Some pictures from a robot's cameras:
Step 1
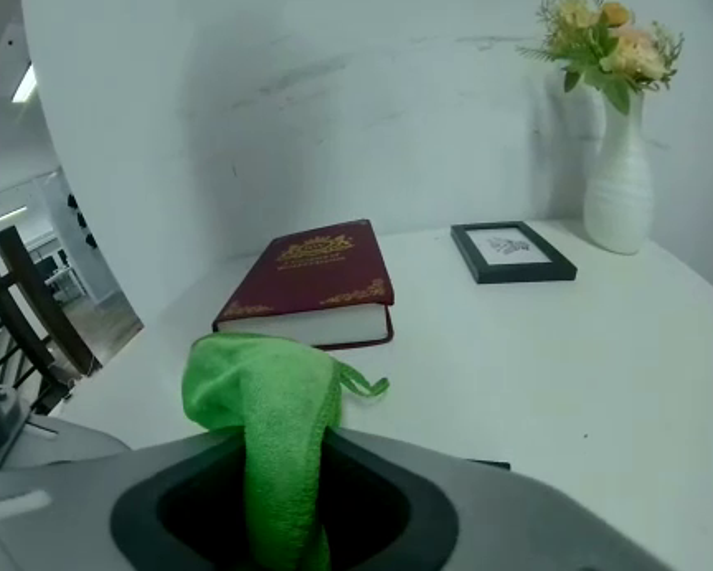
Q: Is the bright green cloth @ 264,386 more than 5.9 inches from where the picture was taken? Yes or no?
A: no
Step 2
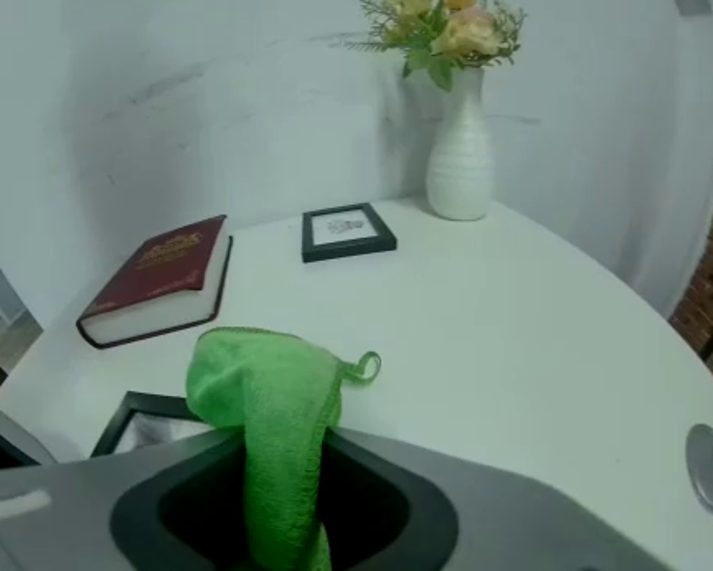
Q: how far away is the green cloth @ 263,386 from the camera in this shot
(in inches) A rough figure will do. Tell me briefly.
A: 3 inches or so.
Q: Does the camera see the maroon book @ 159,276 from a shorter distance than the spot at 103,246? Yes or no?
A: yes
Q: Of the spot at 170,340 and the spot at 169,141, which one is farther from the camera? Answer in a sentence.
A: The more distant is the spot at 169,141.
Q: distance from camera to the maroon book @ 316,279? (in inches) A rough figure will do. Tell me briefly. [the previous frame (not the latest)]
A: 9 inches or so.
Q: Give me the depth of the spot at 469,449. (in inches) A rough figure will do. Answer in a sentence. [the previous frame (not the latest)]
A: I'd say 5 inches.
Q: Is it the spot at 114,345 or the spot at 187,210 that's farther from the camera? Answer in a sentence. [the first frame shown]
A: I'd go with the spot at 114,345.
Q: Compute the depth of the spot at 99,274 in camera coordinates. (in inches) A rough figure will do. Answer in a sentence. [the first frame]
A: I'd estimate 103 inches.
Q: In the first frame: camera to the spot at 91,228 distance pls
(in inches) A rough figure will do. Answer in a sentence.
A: I'd estimate 18 inches.
